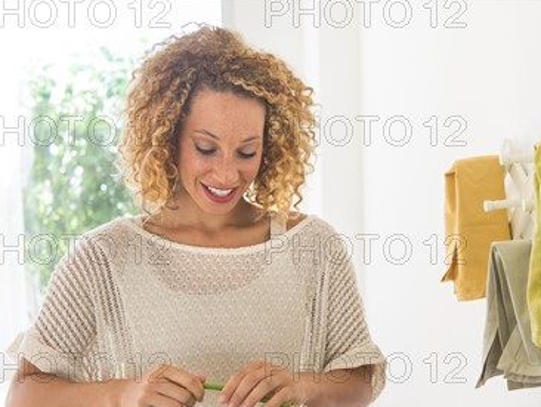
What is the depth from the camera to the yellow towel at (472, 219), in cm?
178.2
